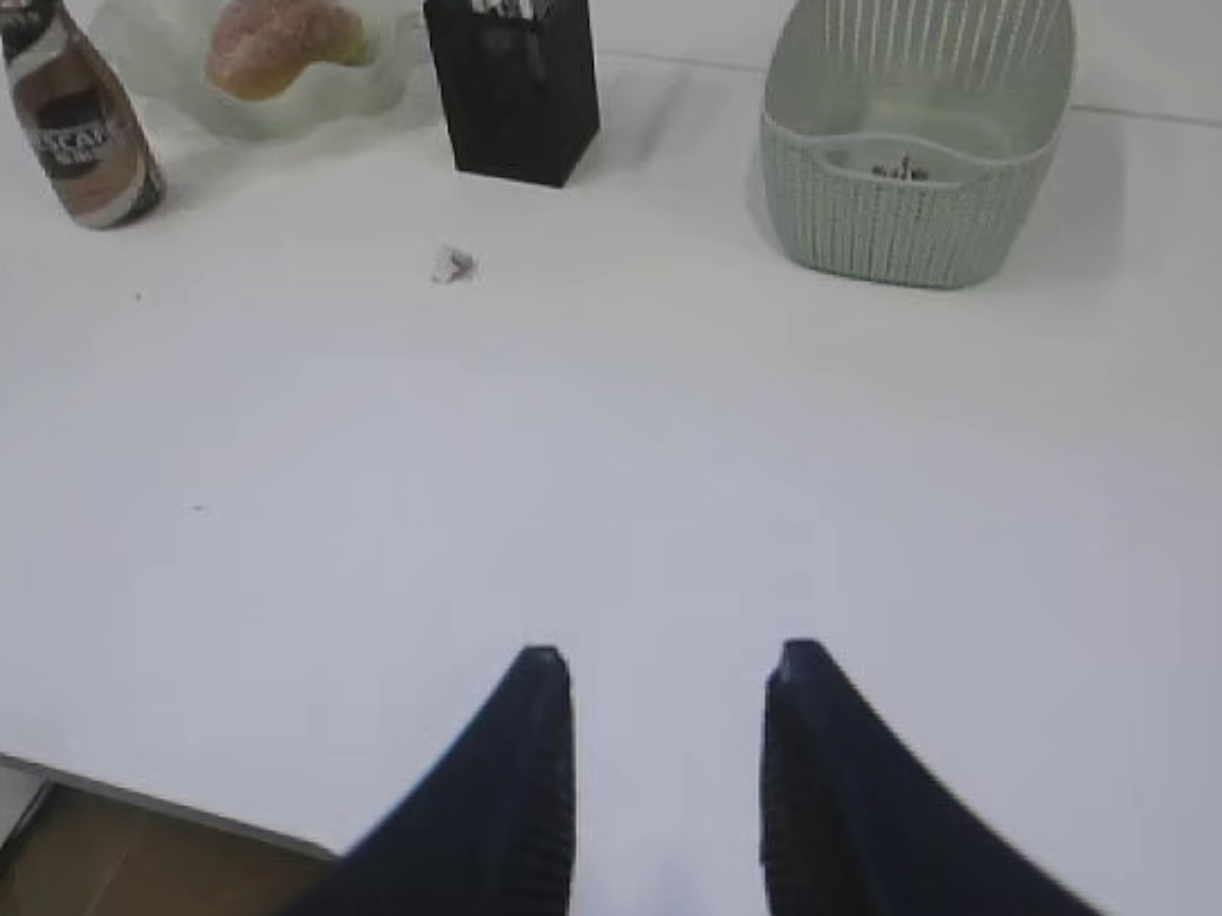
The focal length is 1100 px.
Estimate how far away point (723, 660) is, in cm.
44.8
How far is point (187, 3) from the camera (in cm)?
77.4
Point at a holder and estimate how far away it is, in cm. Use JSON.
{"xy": [516, 79], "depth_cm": 62.7}
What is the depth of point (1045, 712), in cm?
42.9
